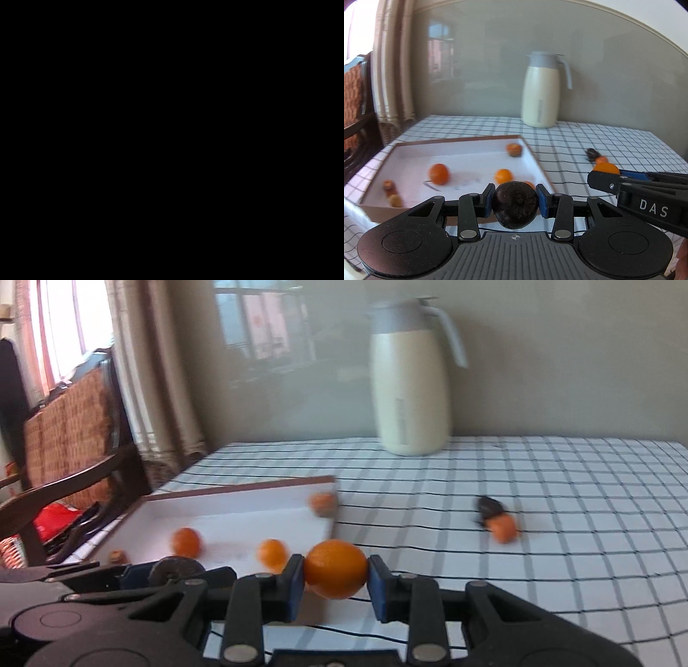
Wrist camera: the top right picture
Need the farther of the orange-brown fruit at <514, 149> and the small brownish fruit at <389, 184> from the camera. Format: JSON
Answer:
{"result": "orange-brown fruit"}
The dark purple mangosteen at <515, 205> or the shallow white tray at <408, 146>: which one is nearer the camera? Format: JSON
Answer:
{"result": "dark purple mangosteen"}
